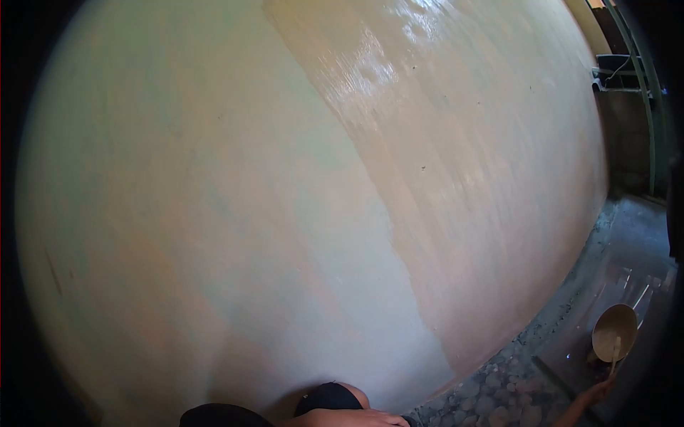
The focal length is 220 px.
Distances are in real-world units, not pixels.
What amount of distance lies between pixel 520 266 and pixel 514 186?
0.210m

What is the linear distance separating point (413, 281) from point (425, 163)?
0.639 ft

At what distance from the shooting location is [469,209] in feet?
1.120

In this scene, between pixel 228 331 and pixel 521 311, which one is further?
pixel 521 311

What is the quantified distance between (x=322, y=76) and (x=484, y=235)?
1.275 ft

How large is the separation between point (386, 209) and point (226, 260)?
24.6 cm

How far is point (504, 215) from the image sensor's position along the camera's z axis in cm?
35.9

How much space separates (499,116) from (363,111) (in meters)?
0.275

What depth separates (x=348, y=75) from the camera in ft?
0.892

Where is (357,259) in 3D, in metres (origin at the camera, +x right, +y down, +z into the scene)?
(0.011, 0.077, 0.323)

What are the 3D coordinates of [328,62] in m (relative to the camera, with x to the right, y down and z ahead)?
(-0.031, -0.210, 0.264)

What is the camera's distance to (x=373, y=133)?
0.956 feet

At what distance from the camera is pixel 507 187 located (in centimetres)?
34.9

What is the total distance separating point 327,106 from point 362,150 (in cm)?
7.8

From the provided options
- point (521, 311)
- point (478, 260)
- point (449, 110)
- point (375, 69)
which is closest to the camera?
point (375, 69)

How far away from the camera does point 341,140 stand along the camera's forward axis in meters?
0.287

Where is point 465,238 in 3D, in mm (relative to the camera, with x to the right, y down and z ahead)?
(206, 55, 352)

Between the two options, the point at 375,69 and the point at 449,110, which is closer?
the point at 375,69

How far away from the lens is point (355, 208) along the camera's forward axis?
0.308 m

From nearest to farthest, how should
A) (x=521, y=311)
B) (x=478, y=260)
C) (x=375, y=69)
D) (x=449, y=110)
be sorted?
(x=375, y=69) → (x=449, y=110) → (x=478, y=260) → (x=521, y=311)

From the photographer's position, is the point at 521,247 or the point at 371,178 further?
the point at 521,247

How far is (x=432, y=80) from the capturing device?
0.292 metres

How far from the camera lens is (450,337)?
40.8cm
